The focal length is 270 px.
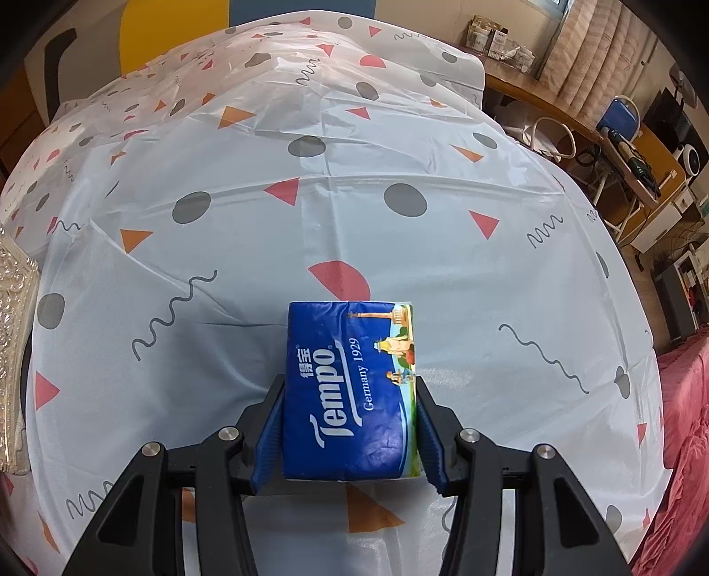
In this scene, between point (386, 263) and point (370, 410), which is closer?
point (370, 410)

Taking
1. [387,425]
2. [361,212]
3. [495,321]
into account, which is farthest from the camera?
[361,212]

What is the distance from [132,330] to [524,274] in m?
0.254

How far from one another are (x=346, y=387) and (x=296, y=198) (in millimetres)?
128

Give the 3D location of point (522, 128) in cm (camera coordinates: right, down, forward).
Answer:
(45.9, -47.5, 48.8)

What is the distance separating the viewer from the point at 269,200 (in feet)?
0.542

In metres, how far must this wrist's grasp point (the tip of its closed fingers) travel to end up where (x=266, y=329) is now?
0.049

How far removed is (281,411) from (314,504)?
5.0cm

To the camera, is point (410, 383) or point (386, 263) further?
point (386, 263)

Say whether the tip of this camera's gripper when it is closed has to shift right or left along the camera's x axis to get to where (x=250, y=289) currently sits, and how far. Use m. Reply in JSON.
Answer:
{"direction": "left", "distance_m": 0.054}

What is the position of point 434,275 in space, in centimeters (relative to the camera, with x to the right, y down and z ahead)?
(5.0, -1.9, 15.2)

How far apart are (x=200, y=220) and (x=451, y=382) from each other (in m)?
0.180

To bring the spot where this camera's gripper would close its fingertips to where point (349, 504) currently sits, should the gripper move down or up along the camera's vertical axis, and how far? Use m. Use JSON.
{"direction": "down", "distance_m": 0.050}

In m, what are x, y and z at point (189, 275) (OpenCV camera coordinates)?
(-0.093, -0.020, 0.140)

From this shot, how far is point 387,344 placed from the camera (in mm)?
105

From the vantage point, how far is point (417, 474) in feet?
0.290

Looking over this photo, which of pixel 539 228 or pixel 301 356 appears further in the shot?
pixel 539 228

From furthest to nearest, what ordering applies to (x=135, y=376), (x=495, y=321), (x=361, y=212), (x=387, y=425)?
(x=361, y=212)
(x=495, y=321)
(x=135, y=376)
(x=387, y=425)

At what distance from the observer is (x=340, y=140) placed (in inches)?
7.75

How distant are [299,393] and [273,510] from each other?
0.061 metres

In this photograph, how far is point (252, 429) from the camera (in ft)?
0.259

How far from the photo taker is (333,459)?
8.6 cm

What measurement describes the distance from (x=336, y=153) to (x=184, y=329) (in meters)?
0.167

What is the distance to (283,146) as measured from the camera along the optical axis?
189 mm

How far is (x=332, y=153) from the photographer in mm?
189

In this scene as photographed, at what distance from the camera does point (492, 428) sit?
11.6cm

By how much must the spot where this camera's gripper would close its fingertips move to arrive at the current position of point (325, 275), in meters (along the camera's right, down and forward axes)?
(-0.014, -0.055, 0.017)
